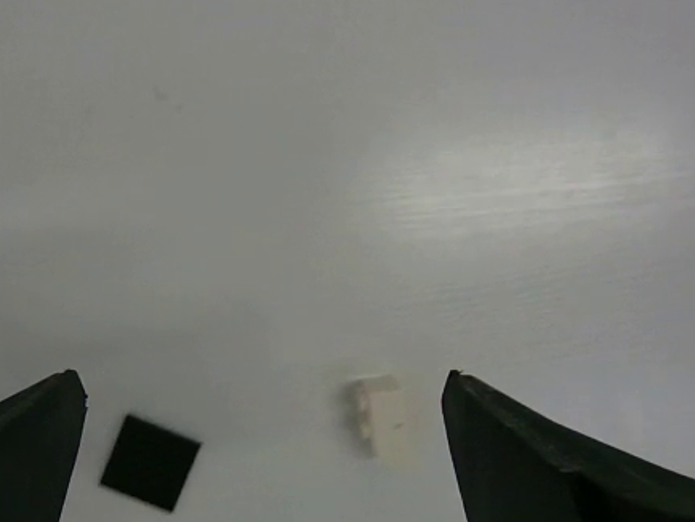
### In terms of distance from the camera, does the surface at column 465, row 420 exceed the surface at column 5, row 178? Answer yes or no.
No.

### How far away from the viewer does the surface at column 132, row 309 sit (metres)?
0.352

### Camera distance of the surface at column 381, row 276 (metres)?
0.365

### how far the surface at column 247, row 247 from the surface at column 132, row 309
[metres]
0.076

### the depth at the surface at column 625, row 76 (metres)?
0.372

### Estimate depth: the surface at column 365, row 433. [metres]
0.346

